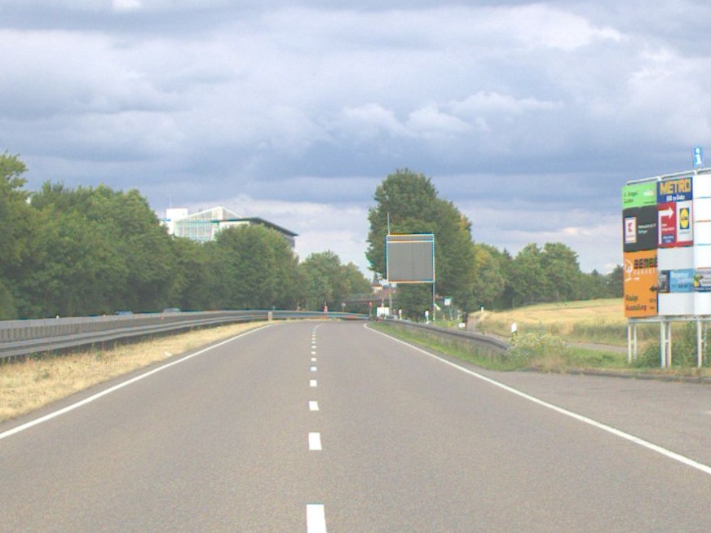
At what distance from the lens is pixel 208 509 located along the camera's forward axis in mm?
19935

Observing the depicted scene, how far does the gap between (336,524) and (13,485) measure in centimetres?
459

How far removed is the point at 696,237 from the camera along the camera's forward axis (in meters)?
55.8

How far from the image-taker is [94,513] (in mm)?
19874

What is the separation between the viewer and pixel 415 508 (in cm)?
2007

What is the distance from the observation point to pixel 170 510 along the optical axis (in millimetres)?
19835

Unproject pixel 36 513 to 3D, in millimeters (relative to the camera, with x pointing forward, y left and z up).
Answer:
(19778, 2258, -1732)

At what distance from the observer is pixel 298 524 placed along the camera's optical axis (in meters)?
19.0

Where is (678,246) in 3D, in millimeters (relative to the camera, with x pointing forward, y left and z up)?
(56901, -6586, 398)

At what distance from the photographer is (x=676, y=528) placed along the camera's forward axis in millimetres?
18595

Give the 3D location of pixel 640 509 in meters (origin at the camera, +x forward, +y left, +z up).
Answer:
(20.05, -2.05, -1.74)

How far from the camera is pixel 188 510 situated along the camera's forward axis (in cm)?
1989

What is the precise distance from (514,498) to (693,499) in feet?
4.55

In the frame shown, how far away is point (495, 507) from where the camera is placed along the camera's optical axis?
66.9 ft
